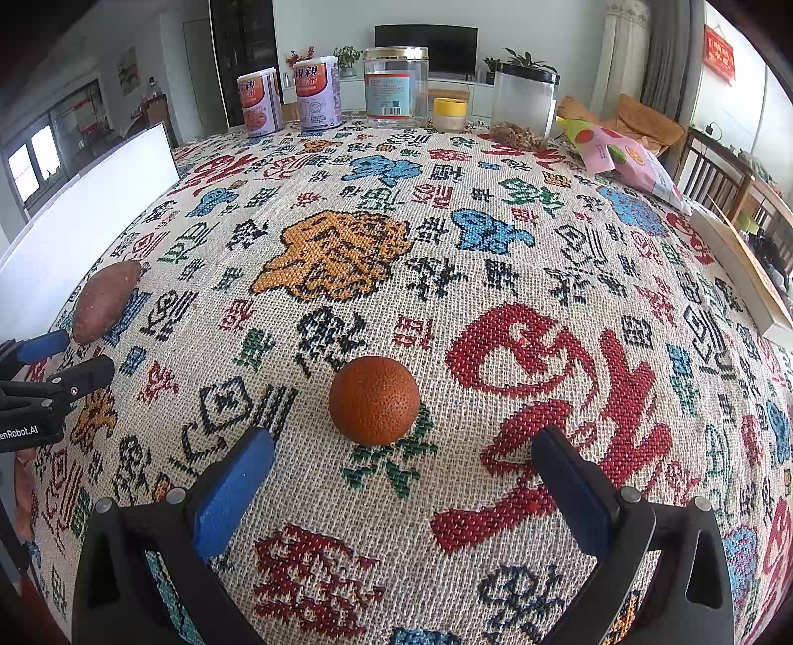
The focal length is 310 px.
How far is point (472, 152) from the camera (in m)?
0.287
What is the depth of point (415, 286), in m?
0.154
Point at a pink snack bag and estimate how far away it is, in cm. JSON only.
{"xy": [604, 151], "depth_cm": 24.5}
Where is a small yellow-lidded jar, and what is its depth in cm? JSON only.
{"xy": [447, 110], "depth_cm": 30.9}
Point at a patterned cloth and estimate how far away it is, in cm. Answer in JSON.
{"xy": [535, 292], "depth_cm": 15.1}
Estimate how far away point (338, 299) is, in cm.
15.1
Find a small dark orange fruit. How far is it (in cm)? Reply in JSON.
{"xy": [372, 402], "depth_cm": 9.5}
